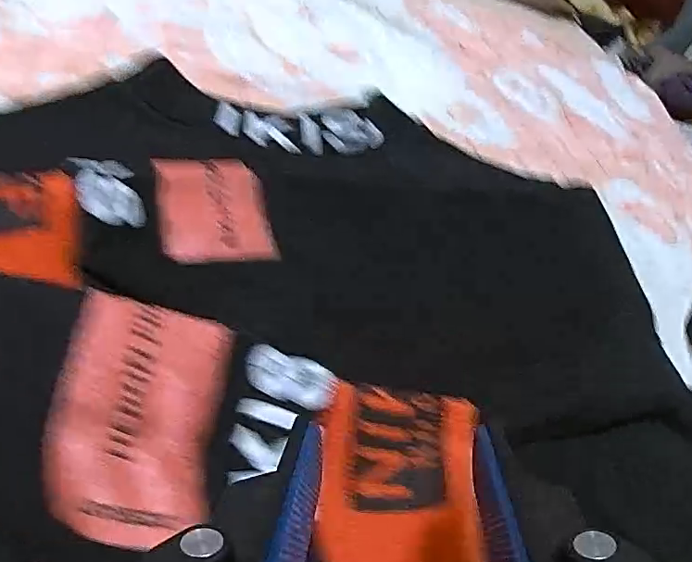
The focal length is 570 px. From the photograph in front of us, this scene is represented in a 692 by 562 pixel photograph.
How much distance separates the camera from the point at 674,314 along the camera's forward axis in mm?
344

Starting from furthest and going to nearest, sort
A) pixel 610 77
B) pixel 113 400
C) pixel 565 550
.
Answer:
pixel 610 77 → pixel 113 400 → pixel 565 550

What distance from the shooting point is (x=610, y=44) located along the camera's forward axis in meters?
1.56

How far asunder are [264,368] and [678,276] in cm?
34.8

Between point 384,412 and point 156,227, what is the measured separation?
10.1 centimetres

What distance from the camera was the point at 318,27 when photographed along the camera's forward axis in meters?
0.40

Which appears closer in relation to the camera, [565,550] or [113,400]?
[565,550]

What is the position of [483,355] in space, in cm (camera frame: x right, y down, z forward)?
(5.4, 3.0, 22.1)

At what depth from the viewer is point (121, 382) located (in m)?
0.14

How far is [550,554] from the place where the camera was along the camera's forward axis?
0.235 feet

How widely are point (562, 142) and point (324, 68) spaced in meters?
0.22

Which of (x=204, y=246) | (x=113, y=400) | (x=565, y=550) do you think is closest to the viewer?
(x=565, y=550)

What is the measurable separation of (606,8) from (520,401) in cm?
180.0

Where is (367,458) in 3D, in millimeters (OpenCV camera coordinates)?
(6, 53, 165)

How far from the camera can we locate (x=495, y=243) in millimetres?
274

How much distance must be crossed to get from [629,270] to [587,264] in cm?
3.8

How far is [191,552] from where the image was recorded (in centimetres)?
7.2

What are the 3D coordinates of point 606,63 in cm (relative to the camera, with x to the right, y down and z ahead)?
(38.9, -33.6, 75.8)

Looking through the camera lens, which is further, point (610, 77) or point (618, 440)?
point (610, 77)

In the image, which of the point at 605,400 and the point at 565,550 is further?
the point at 605,400

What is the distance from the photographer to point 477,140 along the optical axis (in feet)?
1.24

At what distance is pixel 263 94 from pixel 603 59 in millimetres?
694

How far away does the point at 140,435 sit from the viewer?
5.41 inches
